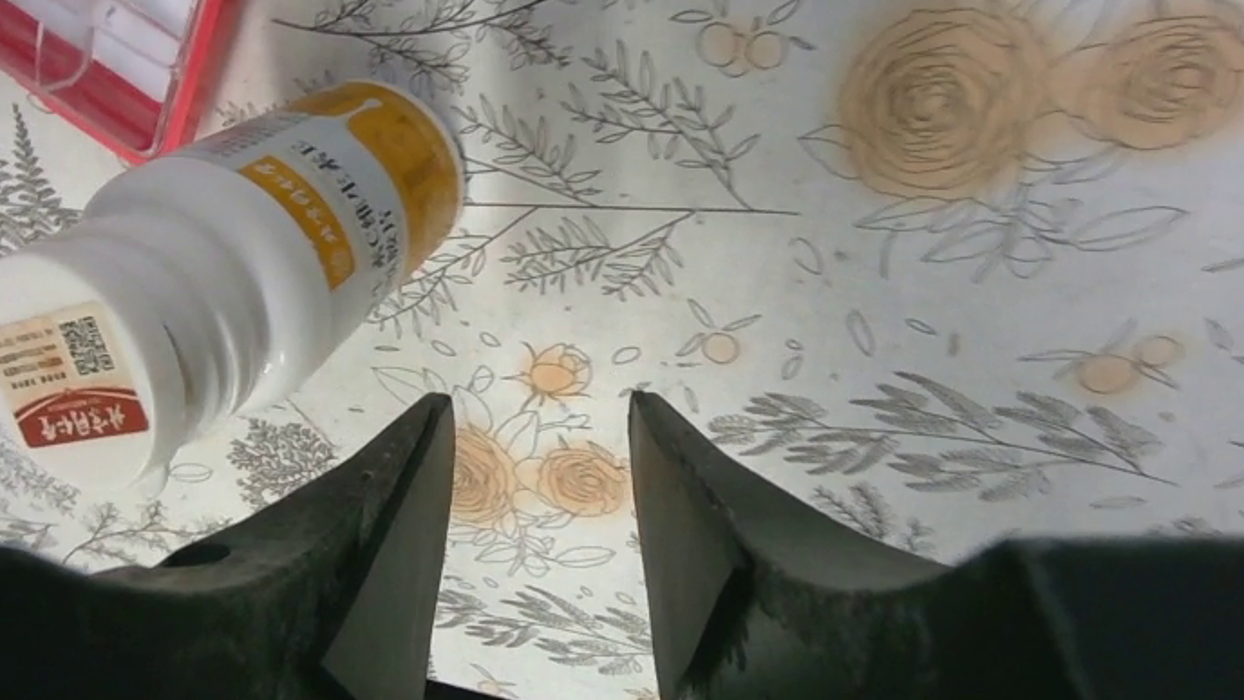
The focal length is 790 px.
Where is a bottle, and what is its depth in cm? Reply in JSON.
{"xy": [156, 321], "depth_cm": 11.5}
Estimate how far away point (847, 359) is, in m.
0.199
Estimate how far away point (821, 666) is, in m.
0.050
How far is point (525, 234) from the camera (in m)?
0.208
